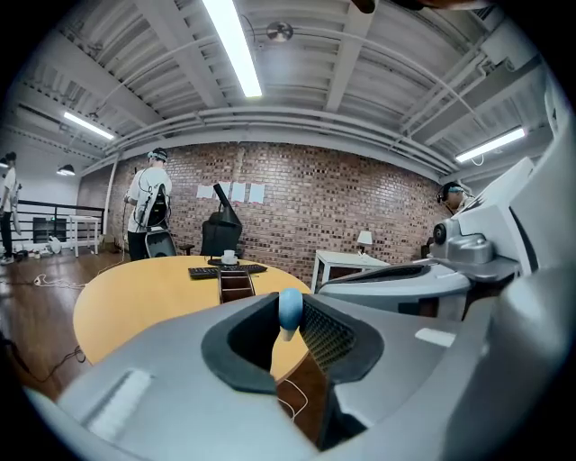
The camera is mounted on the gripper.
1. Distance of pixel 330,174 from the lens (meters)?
1.995 m.
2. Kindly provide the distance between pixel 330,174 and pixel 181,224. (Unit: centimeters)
264.2 cm.
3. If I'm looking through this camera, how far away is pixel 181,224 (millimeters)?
2015 mm.
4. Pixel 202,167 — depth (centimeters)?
200.9 cm.
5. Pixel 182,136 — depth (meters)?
2.004 m.
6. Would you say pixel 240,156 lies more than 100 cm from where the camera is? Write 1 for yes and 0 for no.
1
